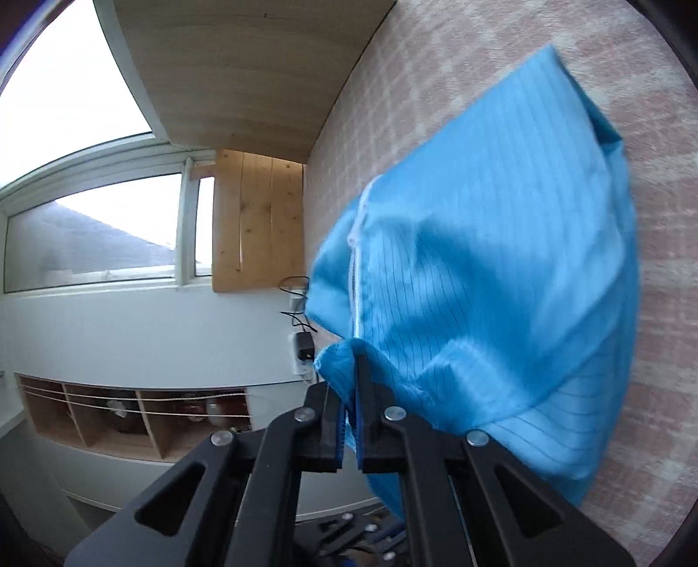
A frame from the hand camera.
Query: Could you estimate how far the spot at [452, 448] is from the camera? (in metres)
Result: 0.066 metres from the camera.
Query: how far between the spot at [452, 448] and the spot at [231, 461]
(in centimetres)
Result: Straight line: 6.4 centimetres.
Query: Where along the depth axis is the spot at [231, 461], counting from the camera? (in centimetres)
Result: Roughly 5.8 centimetres from the viewpoint.
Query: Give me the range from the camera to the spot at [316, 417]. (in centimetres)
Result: 7.9 centimetres from the camera.
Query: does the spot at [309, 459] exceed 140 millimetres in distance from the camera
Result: no
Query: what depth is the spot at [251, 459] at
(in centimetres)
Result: Somewhere near 6.2 centimetres.
